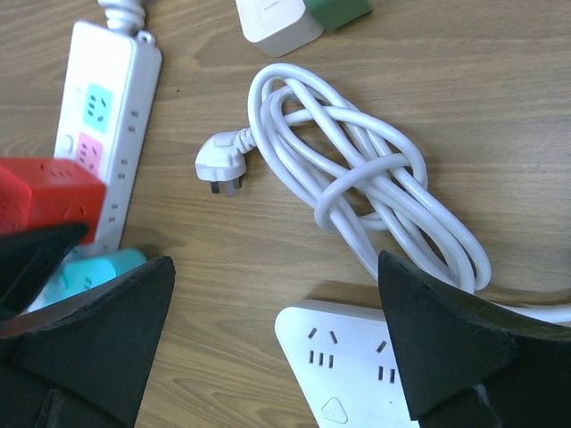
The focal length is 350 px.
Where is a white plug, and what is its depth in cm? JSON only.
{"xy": [278, 26], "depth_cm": 20.7}
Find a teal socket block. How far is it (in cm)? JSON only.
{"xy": [340, 17], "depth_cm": 20.1}
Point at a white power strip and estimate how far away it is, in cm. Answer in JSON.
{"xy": [113, 66], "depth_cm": 27.1}
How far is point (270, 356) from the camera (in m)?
0.268
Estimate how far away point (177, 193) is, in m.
0.296
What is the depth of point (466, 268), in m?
0.176
